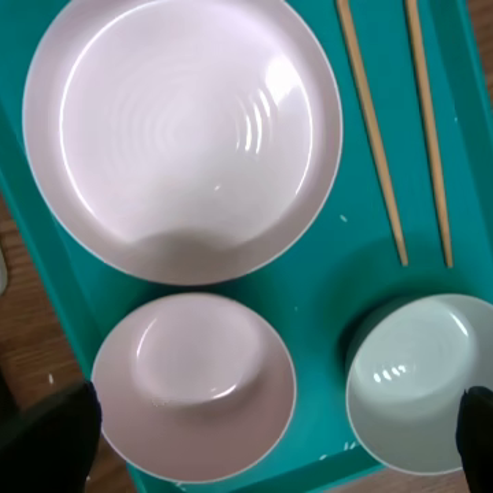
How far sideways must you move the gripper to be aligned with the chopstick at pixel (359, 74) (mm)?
right 50
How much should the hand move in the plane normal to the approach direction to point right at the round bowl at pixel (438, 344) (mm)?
right 112 and down 127
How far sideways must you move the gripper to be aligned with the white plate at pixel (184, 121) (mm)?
left 59
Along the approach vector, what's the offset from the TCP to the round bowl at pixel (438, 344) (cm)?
18.1
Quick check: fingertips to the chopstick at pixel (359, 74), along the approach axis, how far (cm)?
22.7
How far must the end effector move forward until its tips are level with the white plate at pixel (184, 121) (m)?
0.211
